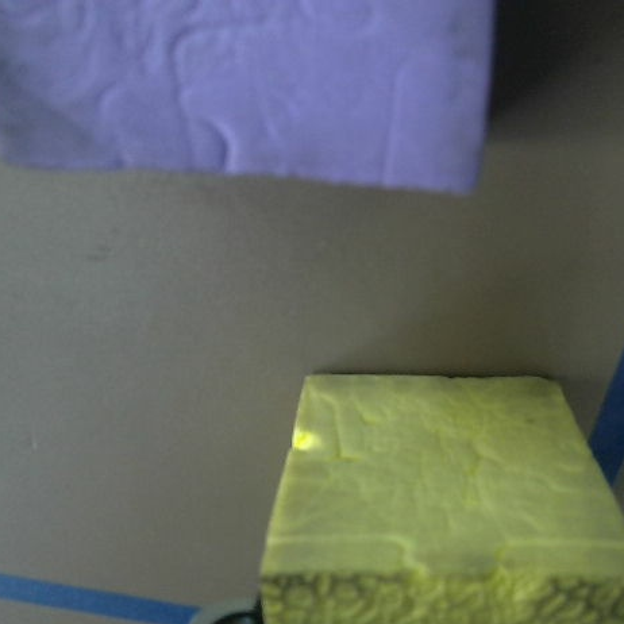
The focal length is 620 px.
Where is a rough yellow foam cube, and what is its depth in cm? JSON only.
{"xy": [450, 520], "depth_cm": 10.2}
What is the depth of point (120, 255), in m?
0.144
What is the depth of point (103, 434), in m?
0.164
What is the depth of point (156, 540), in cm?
17.8
